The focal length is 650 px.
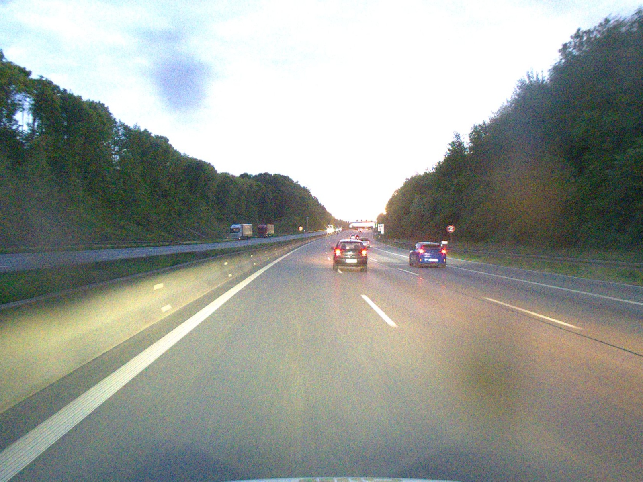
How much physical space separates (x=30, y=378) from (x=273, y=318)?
257 inches

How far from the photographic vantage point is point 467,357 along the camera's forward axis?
8657mm

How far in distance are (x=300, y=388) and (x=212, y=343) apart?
319 cm

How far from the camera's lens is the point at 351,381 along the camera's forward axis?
7.03m

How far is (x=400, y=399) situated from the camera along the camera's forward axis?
631cm

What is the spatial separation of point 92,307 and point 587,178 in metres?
58.2

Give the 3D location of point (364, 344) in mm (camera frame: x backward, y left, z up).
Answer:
(-9598, -629, -1459)

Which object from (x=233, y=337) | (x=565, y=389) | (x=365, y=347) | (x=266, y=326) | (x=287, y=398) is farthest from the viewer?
(x=266, y=326)

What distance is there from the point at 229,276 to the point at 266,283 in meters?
1.58

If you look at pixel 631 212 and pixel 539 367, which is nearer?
pixel 539 367

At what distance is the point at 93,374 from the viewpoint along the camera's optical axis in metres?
7.28

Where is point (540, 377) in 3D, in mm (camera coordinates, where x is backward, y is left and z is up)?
(-7431, -2500, -1487)

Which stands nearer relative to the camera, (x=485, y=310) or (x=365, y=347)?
(x=365, y=347)

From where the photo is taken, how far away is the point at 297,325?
38.0ft

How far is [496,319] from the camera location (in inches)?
517

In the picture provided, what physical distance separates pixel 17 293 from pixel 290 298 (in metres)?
9.76

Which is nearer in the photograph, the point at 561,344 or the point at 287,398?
the point at 287,398

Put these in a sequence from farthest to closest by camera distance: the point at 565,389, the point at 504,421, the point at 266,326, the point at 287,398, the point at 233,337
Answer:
the point at 266,326 > the point at 233,337 > the point at 565,389 > the point at 287,398 > the point at 504,421

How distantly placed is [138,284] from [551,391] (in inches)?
271

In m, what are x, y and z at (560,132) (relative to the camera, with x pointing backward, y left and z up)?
(-70.51, -25.94, 11.24)

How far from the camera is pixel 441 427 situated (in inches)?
211

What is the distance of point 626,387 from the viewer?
23.0ft

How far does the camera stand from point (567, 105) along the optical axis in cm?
7599
